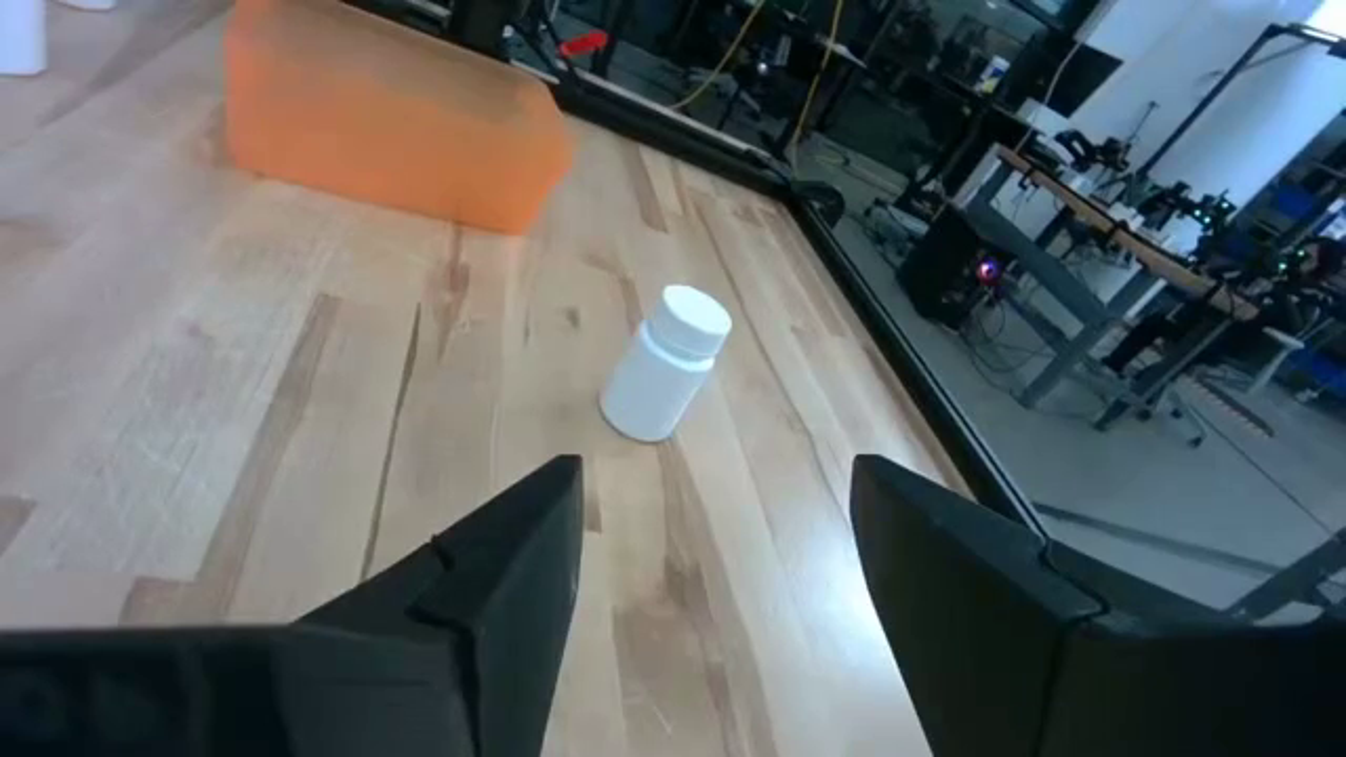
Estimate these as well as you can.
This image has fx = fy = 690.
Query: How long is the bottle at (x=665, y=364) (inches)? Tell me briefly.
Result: Approximately 3.0 inches.
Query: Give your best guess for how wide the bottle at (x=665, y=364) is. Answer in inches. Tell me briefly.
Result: Roughly 1.4 inches.
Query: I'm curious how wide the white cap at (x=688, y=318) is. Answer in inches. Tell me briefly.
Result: Roughly 1.3 inches.
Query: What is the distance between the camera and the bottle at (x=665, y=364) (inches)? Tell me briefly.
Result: 12.3 inches, roughly.
